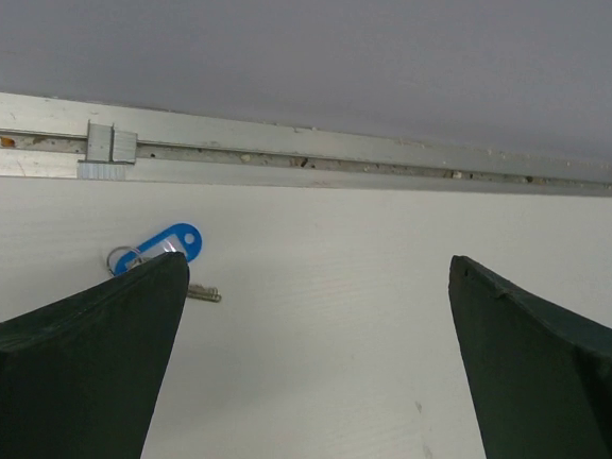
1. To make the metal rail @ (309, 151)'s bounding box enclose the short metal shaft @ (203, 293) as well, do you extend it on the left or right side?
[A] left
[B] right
[A] left
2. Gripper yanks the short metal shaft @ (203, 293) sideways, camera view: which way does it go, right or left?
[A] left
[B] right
[B] right
